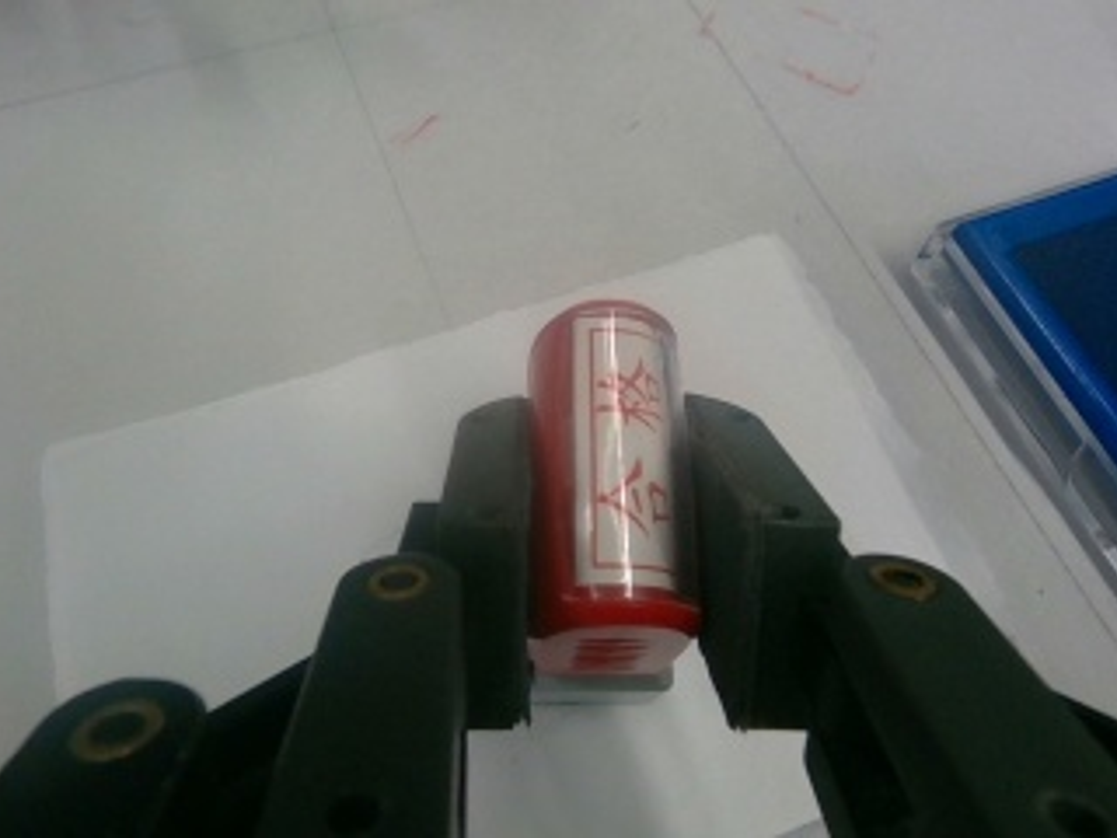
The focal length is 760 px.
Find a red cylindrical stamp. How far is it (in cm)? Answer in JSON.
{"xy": [616, 616], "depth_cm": 8.1}
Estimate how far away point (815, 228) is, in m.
0.172
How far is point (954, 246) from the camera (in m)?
0.154
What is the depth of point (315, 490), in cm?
14.2
